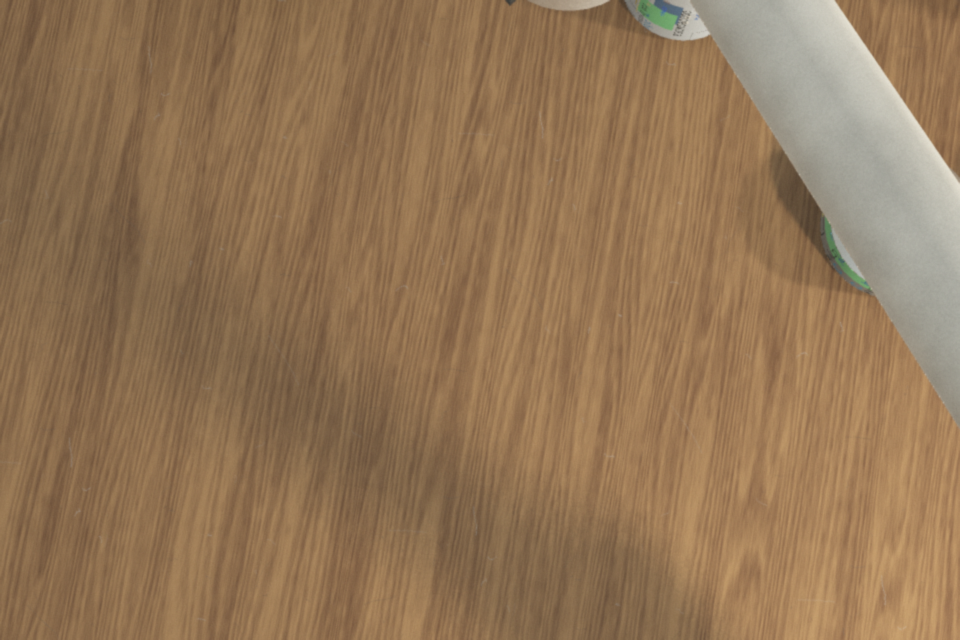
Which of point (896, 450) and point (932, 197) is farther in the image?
point (896, 450)

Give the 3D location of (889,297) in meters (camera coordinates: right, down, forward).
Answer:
(0.125, -0.007, 0.468)

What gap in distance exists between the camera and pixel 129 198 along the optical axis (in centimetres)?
92.6

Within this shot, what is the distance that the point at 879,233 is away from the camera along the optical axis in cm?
46.6

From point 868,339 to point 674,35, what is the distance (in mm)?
217

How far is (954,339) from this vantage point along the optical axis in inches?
17.68

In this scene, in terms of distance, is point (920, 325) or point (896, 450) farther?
point (896, 450)

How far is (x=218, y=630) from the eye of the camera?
2.932ft

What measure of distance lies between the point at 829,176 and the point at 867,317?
458 millimetres

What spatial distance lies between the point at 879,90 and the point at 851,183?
0.033 m

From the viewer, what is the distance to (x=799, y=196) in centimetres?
92.8

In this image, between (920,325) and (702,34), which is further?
(702,34)

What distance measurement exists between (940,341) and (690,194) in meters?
0.482

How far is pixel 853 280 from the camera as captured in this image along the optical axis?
90.5 cm

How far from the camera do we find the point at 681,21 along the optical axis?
90.0cm

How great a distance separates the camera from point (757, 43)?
1.629ft

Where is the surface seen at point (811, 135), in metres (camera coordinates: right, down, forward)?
(0.105, -0.058, 0.483)

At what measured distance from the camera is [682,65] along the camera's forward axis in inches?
36.94

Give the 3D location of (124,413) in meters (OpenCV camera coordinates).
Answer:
(-0.211, 0.056, 0.910)

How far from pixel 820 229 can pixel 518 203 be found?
18.2 cm

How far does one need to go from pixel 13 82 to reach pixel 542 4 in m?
0.371
